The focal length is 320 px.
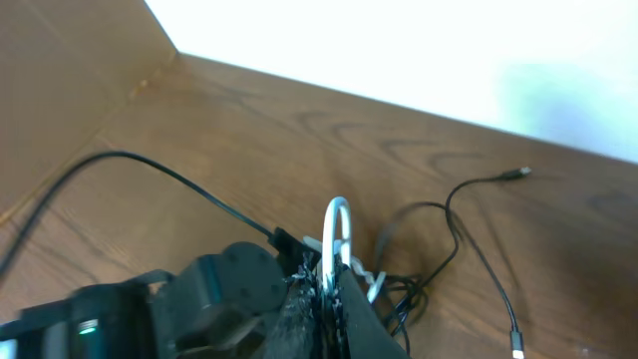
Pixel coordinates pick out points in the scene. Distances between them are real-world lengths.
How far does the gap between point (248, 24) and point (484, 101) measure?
50.6cm

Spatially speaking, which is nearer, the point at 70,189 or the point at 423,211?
the point at 423,211

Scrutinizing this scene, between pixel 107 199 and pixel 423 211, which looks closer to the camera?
pixel 423 211

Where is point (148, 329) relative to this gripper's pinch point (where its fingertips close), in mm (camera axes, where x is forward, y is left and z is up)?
(133, 119, -73)

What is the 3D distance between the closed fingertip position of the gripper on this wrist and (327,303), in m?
0.019

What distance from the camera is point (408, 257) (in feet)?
1.635

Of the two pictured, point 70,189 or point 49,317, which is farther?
point 70,189

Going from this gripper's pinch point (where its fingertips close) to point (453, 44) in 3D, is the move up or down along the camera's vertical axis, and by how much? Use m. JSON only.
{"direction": "up", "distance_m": 0.241}

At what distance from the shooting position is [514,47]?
0.452 metres

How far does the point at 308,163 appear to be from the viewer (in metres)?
0.634

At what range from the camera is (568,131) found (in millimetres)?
511

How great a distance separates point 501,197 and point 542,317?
6.97 inches

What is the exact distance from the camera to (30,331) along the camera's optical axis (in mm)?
202

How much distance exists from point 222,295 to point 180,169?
1.845 ft

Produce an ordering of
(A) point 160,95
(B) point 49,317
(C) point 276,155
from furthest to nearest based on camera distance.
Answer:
(A) point 160,95 → (C) point 276,155 → (B) point 49,317

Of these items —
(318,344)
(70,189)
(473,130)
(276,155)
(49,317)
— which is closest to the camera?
(318,344)

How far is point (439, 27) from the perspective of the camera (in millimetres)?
487

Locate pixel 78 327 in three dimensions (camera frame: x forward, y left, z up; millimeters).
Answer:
(210, 156, -98)

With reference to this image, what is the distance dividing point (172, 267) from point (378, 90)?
1.713 feet

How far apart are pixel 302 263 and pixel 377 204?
0.871ft

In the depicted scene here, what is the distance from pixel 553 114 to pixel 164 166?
2.447 feet

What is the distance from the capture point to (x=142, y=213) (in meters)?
0.666

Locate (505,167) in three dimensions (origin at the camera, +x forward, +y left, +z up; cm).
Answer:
(53.7, -31.7, 1.8)

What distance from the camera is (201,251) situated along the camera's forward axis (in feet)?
1.928

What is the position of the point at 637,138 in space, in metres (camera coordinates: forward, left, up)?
(0.466, -0.467, 0.058)

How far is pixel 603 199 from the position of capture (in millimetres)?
475

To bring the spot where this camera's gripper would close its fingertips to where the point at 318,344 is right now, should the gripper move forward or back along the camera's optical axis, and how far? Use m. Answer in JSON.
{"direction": "back", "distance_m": 0.033}
